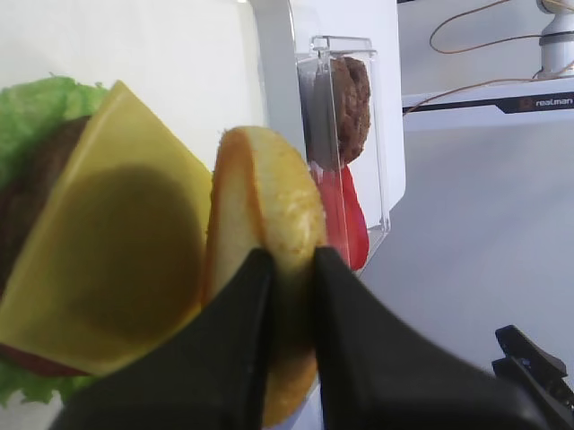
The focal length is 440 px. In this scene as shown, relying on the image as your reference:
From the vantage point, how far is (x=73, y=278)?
0.397ft

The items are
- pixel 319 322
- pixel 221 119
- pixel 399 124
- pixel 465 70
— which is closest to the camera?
pixel 319 322

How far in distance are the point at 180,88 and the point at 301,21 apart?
0.592 ft

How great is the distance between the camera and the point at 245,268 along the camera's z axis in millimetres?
104

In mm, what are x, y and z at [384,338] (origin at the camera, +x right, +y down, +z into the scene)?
(16, 24, 73)

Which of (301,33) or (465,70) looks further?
(465,70)

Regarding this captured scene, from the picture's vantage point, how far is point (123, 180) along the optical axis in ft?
0.45

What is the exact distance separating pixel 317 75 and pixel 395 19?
0.41 metres

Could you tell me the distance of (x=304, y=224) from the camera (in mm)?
113

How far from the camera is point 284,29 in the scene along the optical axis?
306 millimetres

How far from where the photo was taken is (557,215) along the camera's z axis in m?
1.49

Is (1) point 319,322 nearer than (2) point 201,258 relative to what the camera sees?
Yes

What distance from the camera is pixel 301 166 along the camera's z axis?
0.13m

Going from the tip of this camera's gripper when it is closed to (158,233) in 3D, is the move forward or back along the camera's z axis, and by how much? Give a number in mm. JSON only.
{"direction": "forward", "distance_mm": 29}

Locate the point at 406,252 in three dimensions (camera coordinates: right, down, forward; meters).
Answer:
(0.465, 0.228, 1.727)

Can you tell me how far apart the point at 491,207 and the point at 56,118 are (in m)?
1.63

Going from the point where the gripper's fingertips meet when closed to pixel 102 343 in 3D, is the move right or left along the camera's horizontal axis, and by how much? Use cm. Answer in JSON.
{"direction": "left", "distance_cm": 5.5}

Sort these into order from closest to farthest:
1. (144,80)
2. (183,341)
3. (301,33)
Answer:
(183,341) → (144,80) → (301,33)

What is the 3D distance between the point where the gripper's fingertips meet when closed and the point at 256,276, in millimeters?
25

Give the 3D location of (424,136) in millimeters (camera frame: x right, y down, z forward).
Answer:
(498, -211, 1609)

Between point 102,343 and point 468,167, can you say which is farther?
point 468,167

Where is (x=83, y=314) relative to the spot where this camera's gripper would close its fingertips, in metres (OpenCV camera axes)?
(-0.058, 0.006, 0.003)

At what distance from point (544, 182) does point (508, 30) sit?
0.53 metres

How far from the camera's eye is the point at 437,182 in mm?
1624

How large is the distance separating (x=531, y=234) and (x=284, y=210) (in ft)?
5.43

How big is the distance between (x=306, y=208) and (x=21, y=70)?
120 mm

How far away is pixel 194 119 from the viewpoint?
0.25m
